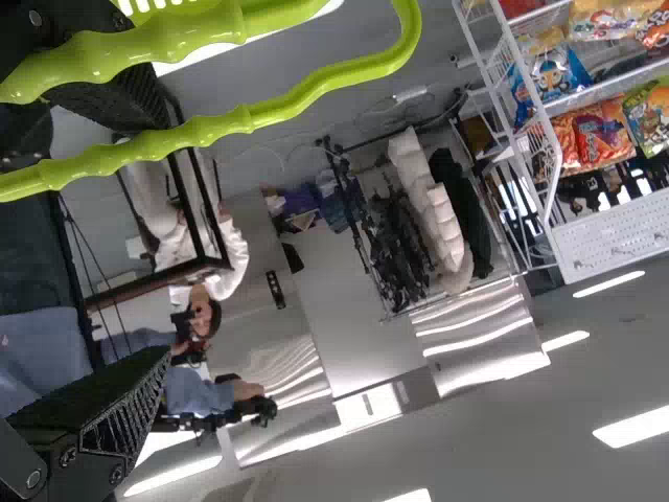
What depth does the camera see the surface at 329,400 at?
About 375.7 cm.
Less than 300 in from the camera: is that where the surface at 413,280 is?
Yes.
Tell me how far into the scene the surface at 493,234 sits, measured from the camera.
About 332.8 cm.
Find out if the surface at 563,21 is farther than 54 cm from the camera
Yes.
